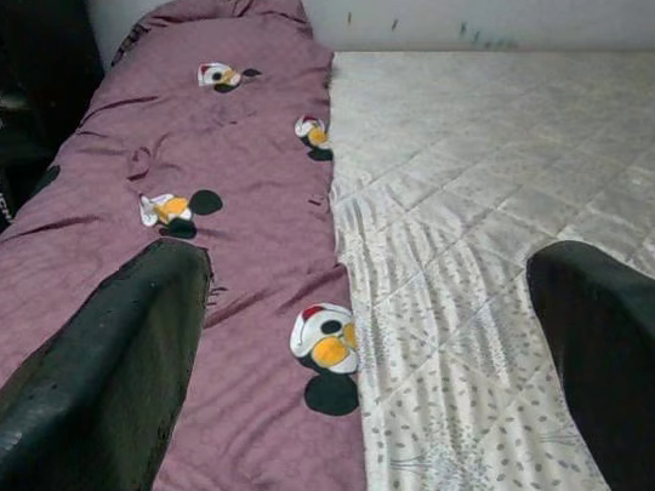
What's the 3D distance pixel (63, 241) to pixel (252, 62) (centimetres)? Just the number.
60.6
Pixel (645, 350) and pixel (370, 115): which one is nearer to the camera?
pixel (645, 350)
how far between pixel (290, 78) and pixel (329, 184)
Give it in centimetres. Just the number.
37.5
